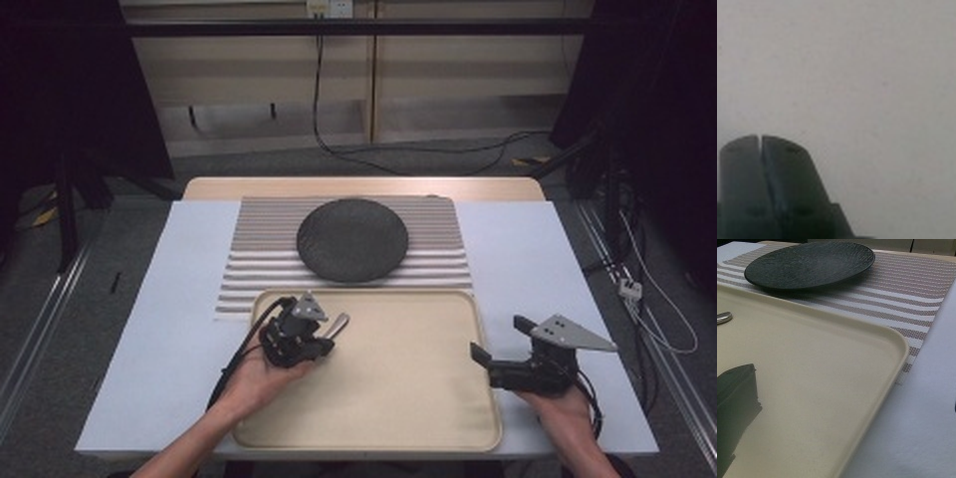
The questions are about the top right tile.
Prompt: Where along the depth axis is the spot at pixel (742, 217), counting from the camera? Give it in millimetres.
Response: Approx. 70 millimetres

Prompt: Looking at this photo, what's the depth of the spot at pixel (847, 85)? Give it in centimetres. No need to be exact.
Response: Approx. 13 centimetres

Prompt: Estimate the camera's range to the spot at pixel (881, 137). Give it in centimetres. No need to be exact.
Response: Approx. 13 centimetres

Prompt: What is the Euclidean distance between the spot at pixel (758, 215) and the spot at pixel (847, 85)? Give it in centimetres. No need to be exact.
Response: Approx. 6 centimetres

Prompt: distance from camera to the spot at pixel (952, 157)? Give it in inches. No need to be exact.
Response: Approx. 5 inches

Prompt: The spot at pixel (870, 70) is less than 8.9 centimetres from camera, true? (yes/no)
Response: No

